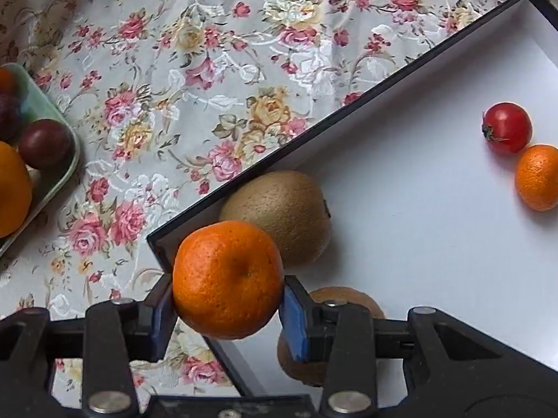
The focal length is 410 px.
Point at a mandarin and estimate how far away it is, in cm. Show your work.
Pixel: (228, 281)
Endpoints: (172, 280), (283, 280)
Size in pixels = 283 - 172 = 111 px
Physical size: about 3.4 cm
Distance from the camera = focal length * physical size / size in pixels = 410 * 3.4 / 111 = 12.6 cm
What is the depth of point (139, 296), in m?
0.243
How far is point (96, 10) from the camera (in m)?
0.325
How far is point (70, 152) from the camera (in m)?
0.272
